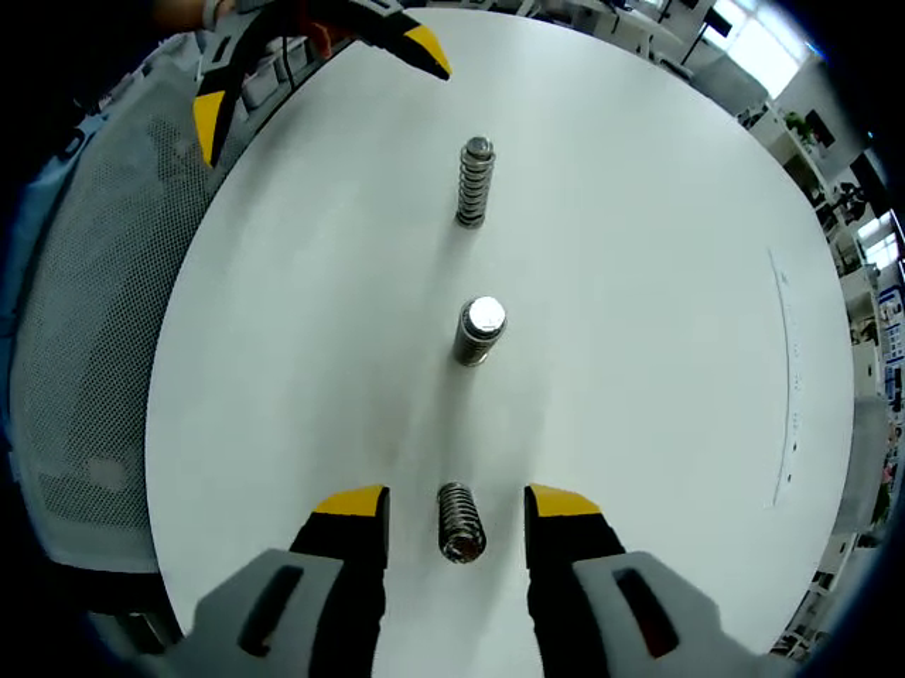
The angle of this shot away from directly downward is 13 degrees.
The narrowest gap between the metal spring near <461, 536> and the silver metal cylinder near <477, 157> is 13.8 cm.
